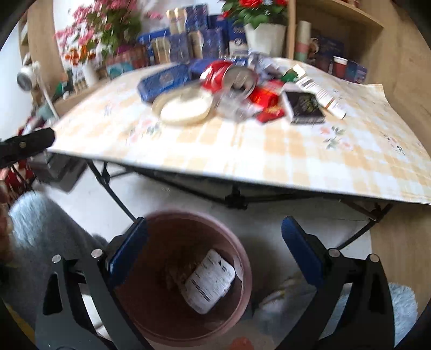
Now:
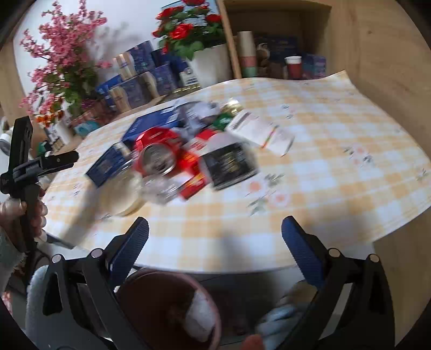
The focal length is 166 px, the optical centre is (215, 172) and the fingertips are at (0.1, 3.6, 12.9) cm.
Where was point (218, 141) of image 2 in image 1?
[294, 88]
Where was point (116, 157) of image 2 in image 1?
[181, 74]
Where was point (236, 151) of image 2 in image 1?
[311, 97]
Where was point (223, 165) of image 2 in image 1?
[301, 103]
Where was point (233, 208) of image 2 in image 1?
[310, 139]
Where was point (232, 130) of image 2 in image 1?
[301, 87]
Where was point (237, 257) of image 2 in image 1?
[322, 177]
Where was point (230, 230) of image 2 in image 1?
[311, 155]
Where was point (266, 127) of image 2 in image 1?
[327, 95]
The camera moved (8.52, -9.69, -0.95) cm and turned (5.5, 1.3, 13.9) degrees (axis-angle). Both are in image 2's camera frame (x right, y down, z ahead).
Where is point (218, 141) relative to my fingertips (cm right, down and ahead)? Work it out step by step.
In image 1: (294, 88)
Lens distortion: too large to triangulate
Depth by eye ≈ 26.3 cm
Right of the camera = (x - centre x) * depth / focal length = (218 - 215) * 26.3 / 166 = 0.5 cm
Down from the camera = (y - centre y) * depth / focal length = (141 - 172) * 26.3 / 166 = -4.9 cm
From the fingertips = (right, down, depth) - fingertips = (0.5, -4.9, 26.3) - (0.1, 3.6, 12.9) = (0.4, -8.5, 13.4) cm
If I closed now, would that point be between the fingertips? no
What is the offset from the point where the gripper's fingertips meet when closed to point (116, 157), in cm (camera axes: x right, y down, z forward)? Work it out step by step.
In image 1: (181, 74)
Lens distortion: too large to triangulate
Depth by eye ≈ 27.0 cm
Right of the camera ≈ -18.6 cm
Down from the camera ≈ -2.7 cm
From the fingertips = (right, down, depth) - fingertips = (-18.6, -2.7, 27.0) - (0.1, 3.6, 12.9) = (-18.7, -6.3, 14.1) cm
If I closed now, would that point be between the fingertips? no
